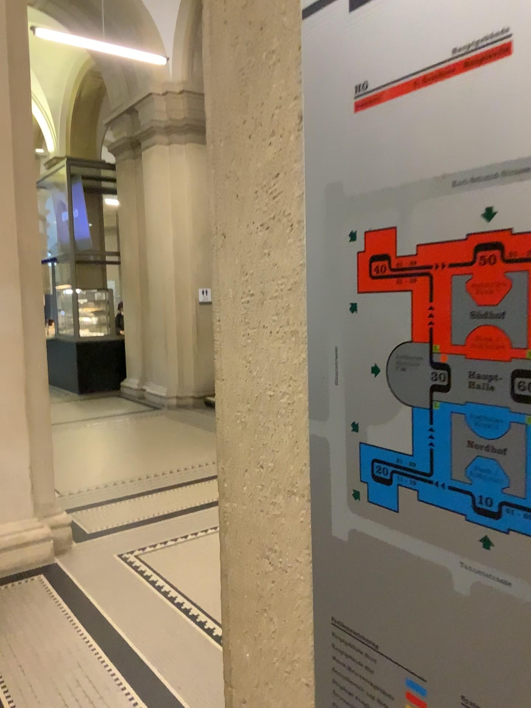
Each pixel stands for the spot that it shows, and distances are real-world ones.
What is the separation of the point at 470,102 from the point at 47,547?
3888 millimetres

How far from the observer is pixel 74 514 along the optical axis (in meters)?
4.36

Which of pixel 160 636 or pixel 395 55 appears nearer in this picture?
pixel 395 55

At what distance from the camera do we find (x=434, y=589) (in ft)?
1.60

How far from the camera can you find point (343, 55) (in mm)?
528

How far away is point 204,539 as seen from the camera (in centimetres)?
391

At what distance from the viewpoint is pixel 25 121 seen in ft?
12.0

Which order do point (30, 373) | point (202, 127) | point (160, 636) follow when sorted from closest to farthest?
point (202, 127) < point (160, 636) < point (30, 373)

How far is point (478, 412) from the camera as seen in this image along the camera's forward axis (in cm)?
44

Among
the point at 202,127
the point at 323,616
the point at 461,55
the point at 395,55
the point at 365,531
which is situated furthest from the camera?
the point at 202,127

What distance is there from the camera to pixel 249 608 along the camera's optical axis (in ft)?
2.45

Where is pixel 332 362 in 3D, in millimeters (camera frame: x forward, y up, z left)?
(569, -15, -65)

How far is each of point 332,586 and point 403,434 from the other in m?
0.19

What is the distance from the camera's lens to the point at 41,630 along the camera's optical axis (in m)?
2.91

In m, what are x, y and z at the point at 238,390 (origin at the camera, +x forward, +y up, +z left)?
(0.72, -0.05, 0.03)

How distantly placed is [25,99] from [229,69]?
3508mm

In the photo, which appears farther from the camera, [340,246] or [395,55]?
[340,246]

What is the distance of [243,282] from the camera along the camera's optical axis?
2.28 ft

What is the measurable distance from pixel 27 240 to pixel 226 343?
10.9 ft

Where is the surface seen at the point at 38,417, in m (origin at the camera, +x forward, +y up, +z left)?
(3.79, -0.46, 1.45)

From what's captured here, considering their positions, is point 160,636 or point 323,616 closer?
point 323,616

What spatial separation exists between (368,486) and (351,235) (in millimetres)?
231

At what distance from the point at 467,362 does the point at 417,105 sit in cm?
21
